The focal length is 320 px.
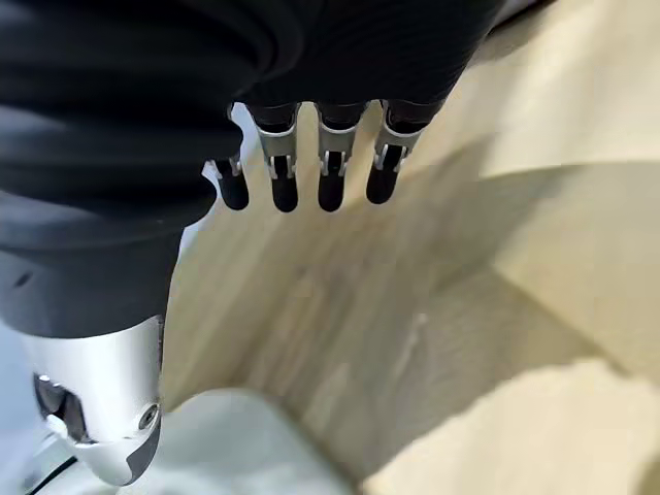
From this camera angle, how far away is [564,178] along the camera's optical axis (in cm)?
15.2

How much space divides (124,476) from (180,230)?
3.02 inches

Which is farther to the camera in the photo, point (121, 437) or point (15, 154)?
point (121, 437)

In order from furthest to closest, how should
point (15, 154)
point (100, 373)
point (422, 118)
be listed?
point (422, 118), point (100, 373), point (15, 154)

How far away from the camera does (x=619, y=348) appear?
0.12m

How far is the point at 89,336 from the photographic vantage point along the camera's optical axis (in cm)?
6.5

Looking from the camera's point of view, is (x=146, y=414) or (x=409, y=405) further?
(x=409, y=405)

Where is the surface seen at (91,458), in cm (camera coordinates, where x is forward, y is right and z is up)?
(8.3, -5.7, -5.0)

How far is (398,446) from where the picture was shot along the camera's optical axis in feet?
0.48

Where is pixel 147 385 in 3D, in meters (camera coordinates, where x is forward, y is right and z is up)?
(0.081, -0.041, -0.030)

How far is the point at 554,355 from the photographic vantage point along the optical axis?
126 mm

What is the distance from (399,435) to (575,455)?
64mm

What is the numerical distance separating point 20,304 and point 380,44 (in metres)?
0.08

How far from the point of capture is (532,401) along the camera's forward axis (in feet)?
0.41

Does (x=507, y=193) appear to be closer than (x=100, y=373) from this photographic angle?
No

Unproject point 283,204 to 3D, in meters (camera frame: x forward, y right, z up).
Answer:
(0.165, -0.016, 0.030)

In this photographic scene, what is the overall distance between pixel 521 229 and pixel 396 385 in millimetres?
95

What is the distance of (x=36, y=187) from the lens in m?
0.05

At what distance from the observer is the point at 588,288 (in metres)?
0.13

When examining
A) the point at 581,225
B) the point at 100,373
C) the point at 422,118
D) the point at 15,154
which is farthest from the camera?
the point at 581,225

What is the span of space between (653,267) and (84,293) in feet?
0.58

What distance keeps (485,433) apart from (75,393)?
0.453 feet

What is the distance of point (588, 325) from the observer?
124 mm
